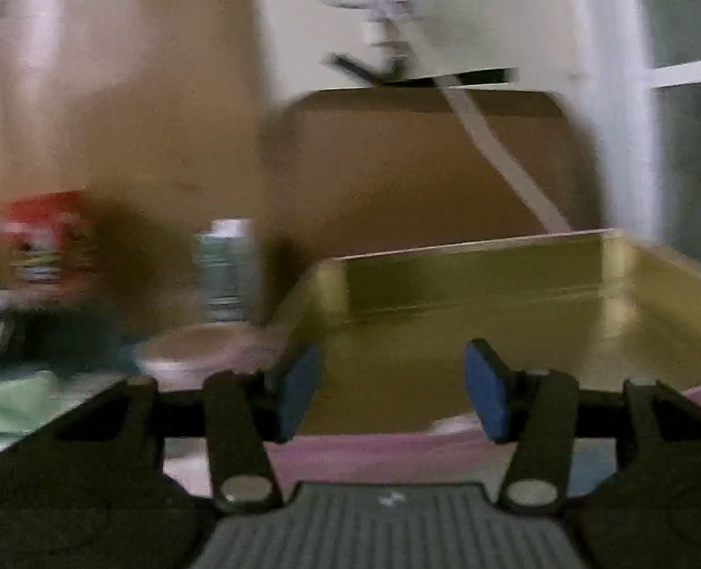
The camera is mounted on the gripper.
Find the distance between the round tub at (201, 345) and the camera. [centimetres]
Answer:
approx. 35.4 centimetres
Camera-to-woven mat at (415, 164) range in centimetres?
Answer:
approx. 52.3 centimetres
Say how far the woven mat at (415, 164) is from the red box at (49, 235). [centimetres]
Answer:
approx. 43.2 centimetres
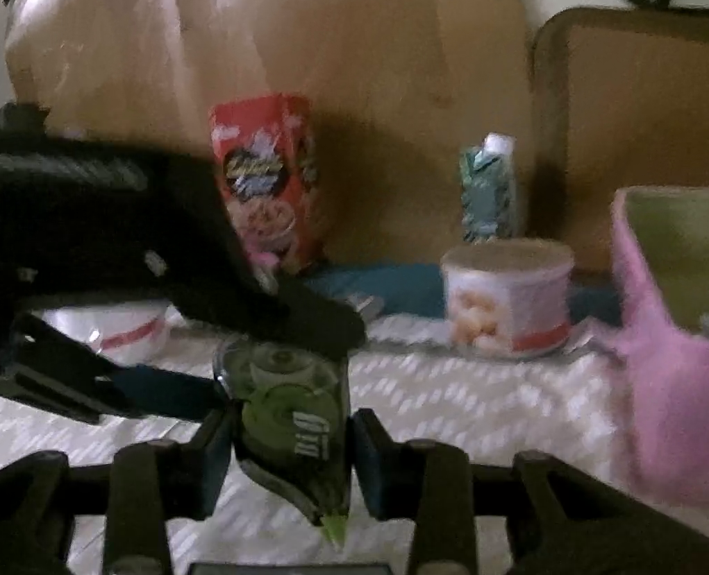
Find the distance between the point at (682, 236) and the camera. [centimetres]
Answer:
approx. 39.2 centimetres
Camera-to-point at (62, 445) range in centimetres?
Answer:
approx. 25.0 centimetres
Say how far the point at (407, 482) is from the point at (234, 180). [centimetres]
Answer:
approx. 45.6 centimetres
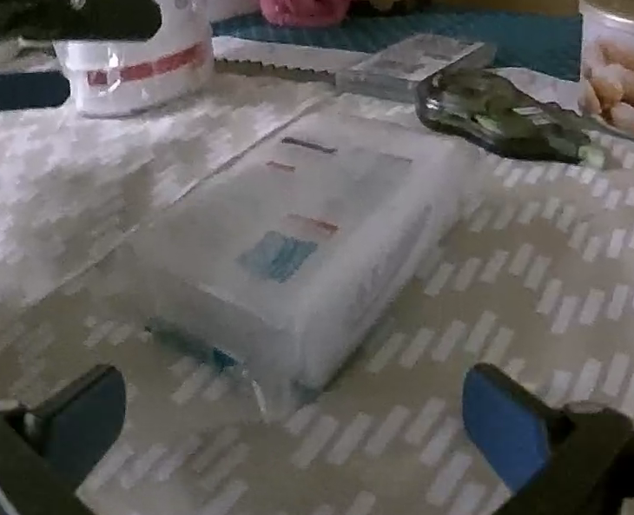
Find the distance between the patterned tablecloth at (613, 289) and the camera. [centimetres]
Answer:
approx. 18.1 centimetres
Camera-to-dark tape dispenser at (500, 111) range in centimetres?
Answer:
approx. 26.4 centimetres
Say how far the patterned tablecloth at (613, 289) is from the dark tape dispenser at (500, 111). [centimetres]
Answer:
approx. 11.0 centimetres
